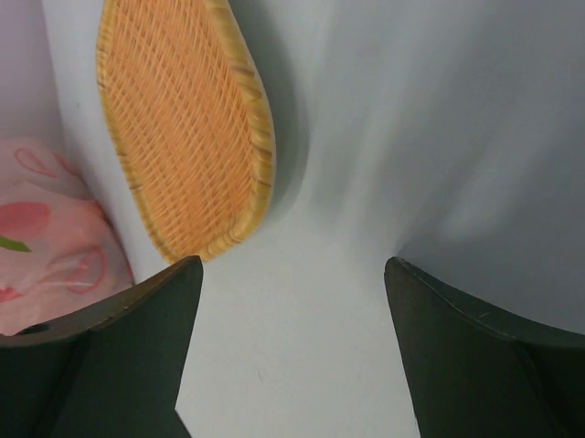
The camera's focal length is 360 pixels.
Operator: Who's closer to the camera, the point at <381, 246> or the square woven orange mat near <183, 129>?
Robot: point at <381, 246>
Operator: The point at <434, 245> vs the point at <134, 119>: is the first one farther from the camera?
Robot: no
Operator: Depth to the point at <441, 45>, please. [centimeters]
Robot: 11.5
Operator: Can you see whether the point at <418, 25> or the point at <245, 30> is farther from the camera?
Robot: point at <245, 30>
